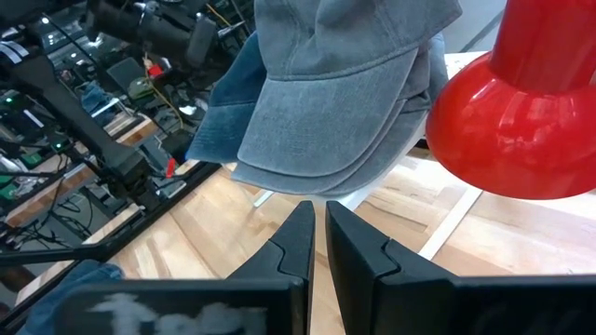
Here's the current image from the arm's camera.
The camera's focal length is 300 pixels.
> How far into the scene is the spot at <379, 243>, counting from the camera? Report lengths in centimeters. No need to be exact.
7 centimeters
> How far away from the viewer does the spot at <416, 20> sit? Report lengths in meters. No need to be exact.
0.23 meters
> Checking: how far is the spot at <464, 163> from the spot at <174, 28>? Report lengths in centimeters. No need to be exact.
36 centimeters
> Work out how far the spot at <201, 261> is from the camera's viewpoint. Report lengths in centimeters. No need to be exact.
52 centimeters
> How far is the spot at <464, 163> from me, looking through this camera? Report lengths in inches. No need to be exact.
8 inches
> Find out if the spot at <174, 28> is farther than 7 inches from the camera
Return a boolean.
true
